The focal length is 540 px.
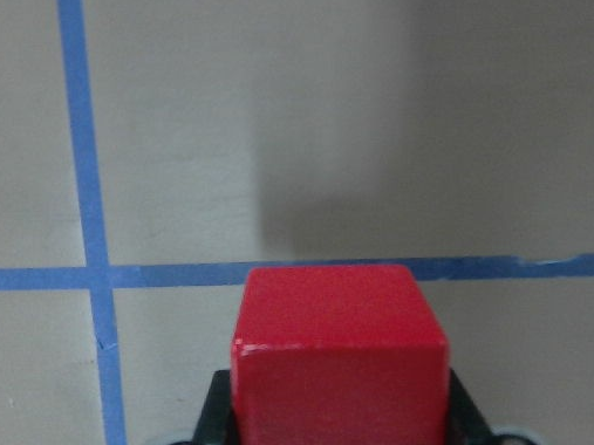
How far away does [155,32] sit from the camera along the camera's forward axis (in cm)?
20.7

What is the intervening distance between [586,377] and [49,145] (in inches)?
9.57

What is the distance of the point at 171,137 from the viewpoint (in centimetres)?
21.7

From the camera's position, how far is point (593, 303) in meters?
0.224

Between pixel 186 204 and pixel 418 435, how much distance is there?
129 millimetres

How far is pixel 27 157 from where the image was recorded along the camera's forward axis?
221 millimetres

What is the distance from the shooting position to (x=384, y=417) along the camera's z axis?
13.5cm

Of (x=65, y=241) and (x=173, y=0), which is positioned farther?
(x=65, y=241)

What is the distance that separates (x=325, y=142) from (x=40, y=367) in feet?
0.529

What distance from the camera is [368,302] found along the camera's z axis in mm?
151

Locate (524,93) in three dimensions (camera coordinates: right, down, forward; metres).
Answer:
(0.086, -0.049, 0.206)

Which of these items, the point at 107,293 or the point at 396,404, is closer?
the point at 396,404

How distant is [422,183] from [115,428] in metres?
0.175

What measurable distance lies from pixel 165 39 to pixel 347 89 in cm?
7.3

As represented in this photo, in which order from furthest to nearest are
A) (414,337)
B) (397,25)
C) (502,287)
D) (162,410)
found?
(162,410) > (502,287) > (397,25) > (414,337)

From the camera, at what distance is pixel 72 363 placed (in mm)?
242

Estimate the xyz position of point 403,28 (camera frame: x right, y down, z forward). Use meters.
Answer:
(0.040, -0.073, 0.203)

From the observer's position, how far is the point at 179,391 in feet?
0.798

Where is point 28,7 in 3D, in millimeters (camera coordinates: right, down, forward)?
(-104, -84, 207)

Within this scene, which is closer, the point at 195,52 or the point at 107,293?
the point at 195,52

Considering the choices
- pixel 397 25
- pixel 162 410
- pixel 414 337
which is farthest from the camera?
pixel 162 410

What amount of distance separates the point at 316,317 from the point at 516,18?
0.455 ft

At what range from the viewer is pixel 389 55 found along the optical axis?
205mm
